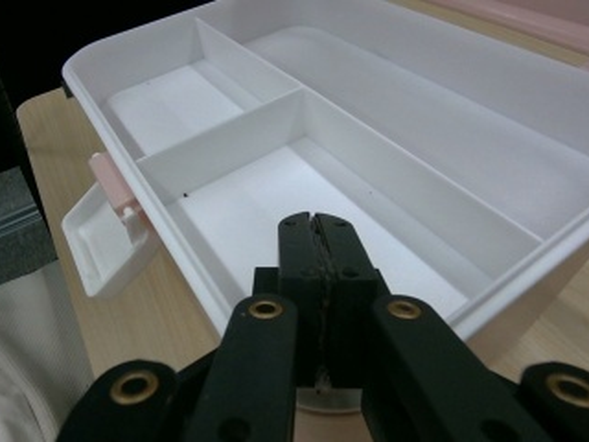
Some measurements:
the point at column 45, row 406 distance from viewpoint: 24.8 centimetres.
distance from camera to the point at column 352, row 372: 7.8 centimetres.
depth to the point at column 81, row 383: 26.8 centimetres.
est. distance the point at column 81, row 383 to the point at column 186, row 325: 10.1 centimetres.
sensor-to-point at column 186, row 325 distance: 23.7 centimetres.
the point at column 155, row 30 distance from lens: 22.1 centimetres.
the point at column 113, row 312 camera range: 24.5 centimetres.
